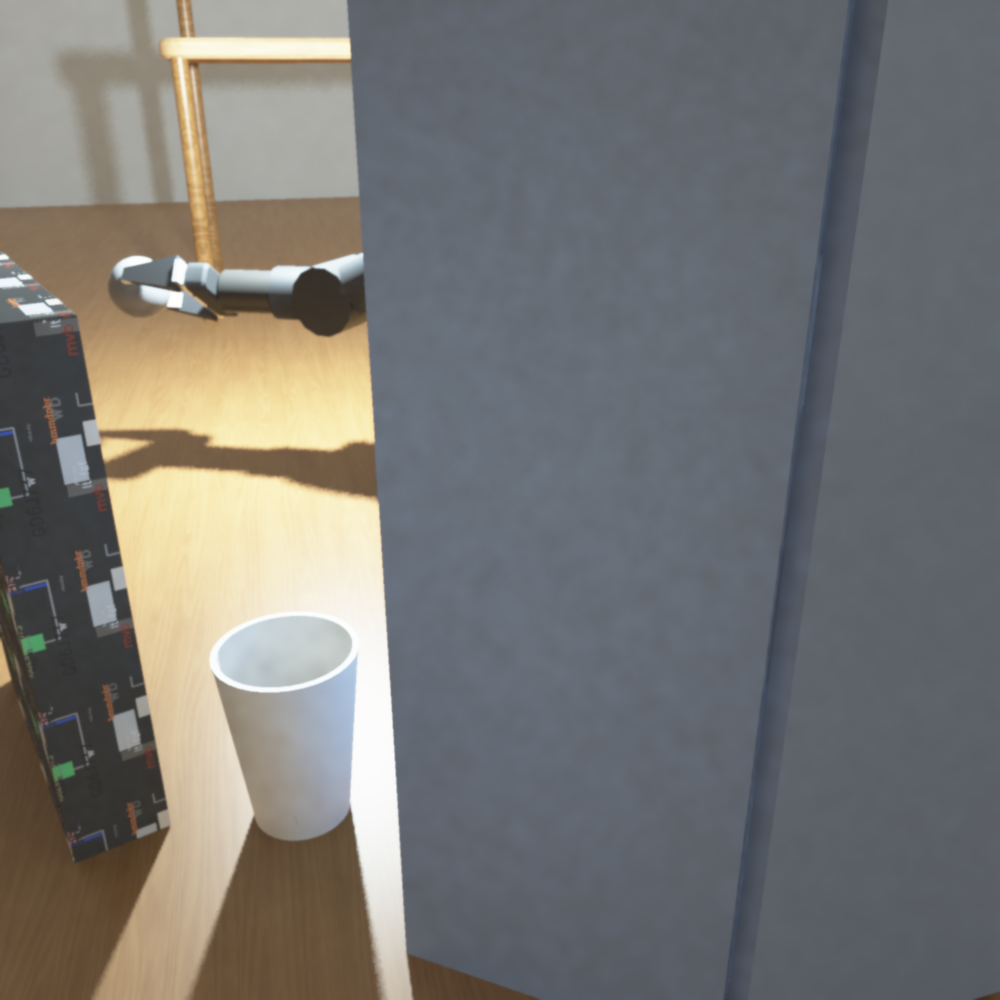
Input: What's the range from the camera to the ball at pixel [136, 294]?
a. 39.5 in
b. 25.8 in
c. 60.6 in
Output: a.
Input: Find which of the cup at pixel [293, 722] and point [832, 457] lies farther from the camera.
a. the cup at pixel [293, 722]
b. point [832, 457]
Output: a.
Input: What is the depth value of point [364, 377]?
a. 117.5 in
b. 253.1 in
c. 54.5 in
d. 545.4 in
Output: c.
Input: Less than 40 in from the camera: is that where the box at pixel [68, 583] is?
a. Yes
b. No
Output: a.
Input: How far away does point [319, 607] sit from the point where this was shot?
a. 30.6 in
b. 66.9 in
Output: a.
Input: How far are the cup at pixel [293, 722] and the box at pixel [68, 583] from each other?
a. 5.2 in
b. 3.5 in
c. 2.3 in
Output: a.
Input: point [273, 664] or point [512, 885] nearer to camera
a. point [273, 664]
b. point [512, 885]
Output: b.
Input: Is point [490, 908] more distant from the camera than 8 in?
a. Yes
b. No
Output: a.
